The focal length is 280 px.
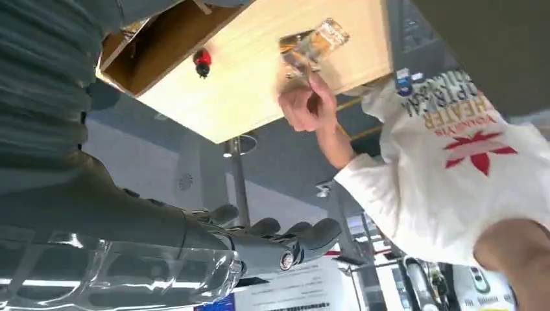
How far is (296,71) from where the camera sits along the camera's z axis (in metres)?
0.429

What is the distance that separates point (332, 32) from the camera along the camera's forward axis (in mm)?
372

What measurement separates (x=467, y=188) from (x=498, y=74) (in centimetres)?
46.2

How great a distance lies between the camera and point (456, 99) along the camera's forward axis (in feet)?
1.910

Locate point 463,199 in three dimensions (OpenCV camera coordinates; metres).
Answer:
(0.365, 0.081, 0.540)

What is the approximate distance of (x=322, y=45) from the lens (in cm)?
38.8

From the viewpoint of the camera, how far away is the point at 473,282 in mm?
1386

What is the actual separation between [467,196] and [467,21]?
0.455 metres

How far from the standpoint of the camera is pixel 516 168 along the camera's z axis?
0.517 metres

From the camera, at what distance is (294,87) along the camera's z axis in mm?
465

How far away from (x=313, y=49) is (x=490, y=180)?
42.5cm

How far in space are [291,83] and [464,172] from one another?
390 mm

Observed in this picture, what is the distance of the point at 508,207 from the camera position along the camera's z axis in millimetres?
508

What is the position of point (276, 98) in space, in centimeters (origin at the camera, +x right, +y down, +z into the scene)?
(0.2, -10.2, 48.1)

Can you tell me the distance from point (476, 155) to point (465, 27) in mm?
456

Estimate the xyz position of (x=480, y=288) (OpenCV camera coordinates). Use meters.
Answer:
(1.013, 0.648, 1.370)

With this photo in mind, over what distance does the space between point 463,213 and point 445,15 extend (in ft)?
1.509

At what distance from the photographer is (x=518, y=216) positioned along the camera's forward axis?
1.644ft
